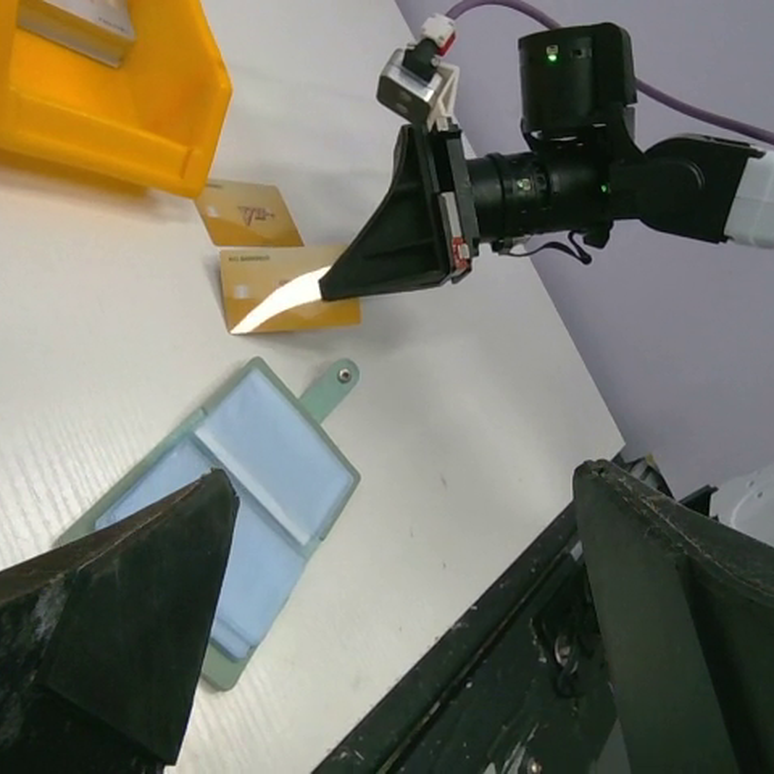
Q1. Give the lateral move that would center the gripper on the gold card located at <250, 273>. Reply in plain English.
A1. Centering the tool tip on the gold card located at <250, 273> calls for a sideways translation of 0.111 m left.

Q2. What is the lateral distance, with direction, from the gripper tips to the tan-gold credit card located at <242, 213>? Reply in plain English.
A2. The side offset from the fingertips to the tan-gold credit card located at <242, 213> works out to 0.126 m left.

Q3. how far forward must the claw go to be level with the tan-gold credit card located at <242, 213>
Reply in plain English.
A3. The remaining forward travel before the fingers are even with the tan-gold credit card located at <242, 213> is 0.300 m.

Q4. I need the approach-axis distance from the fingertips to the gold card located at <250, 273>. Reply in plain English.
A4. Along the tool axis, the gold card located at <250, 273> sits beyond the tool tip by 0.244 m.

